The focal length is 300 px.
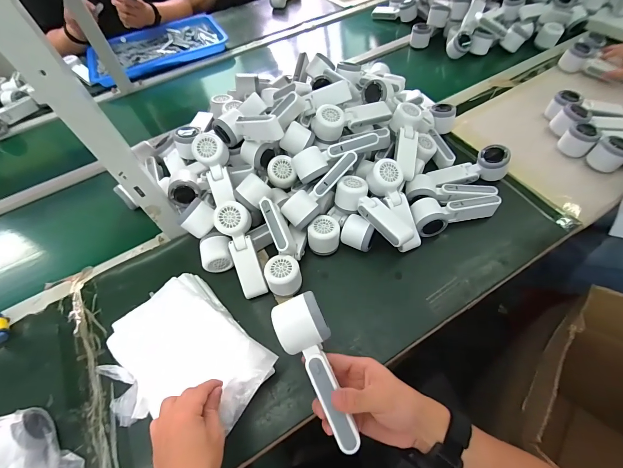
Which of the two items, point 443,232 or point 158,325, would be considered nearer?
point 158,325

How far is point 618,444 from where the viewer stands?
903 mm

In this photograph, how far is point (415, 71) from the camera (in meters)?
1.027

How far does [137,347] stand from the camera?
0.466 metres

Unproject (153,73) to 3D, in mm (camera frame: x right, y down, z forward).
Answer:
(-516, -527, 1027)

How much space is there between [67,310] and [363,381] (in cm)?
54.6

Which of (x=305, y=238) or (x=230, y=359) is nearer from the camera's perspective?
(x=230, y=359)

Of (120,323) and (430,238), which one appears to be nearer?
(120,323)

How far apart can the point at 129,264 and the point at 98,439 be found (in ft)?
0.903

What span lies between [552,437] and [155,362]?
3.872ft

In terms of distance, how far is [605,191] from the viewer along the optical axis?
0.580 metres

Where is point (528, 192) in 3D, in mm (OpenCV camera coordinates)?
(441, -84, 597)

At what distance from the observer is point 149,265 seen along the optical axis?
58.2 centimetres

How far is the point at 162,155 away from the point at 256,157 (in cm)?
27.5

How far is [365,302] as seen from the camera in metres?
0.508

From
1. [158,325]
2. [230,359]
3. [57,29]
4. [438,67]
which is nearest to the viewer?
[230,359]

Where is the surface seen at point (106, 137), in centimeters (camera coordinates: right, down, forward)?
(-28.9, -13.6, 44.3)

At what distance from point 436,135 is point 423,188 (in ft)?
0.519

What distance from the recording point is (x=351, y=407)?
12.17 inches

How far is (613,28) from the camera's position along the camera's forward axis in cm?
85.3

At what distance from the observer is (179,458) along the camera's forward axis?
315 mm

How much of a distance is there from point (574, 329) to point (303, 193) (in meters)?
0.587

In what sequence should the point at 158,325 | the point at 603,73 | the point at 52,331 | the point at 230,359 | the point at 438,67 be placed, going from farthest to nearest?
1. the point at 438,67
2. the point at 603,73
3. the point at 52,331
4. the point at 158,325
5. the point at 230,359
